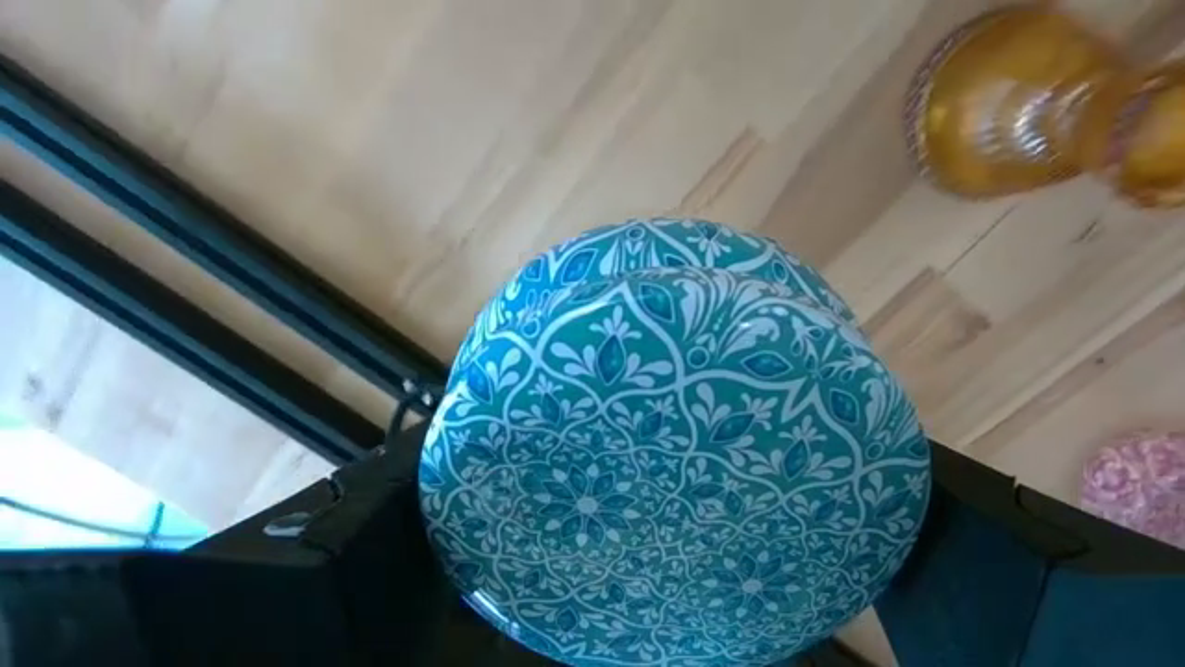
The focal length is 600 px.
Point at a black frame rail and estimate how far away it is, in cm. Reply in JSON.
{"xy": [47, 123], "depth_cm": 24.0}
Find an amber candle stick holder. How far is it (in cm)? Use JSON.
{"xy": [1034, 110], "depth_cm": 18.8}
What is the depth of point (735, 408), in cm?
6.1
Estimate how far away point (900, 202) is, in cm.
24.7
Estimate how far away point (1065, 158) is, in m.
0.187
